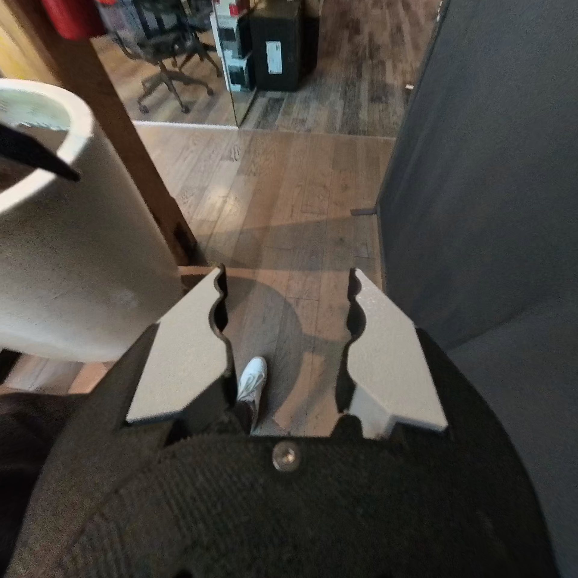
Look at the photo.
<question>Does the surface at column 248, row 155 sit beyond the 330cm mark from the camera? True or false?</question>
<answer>false</answer>
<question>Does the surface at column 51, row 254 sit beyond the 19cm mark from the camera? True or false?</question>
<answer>true</answer>
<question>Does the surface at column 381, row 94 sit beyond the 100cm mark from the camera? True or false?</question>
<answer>true</answer>
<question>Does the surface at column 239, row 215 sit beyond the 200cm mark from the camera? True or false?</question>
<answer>false</answer>
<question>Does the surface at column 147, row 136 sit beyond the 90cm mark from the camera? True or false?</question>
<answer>true</answer>
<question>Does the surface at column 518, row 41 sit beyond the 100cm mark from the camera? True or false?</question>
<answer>false</answer>
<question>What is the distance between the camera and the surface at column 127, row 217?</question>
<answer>That's 59cm.</answer>
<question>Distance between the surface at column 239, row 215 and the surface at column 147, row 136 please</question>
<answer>Best guess: 130cm.</answer>
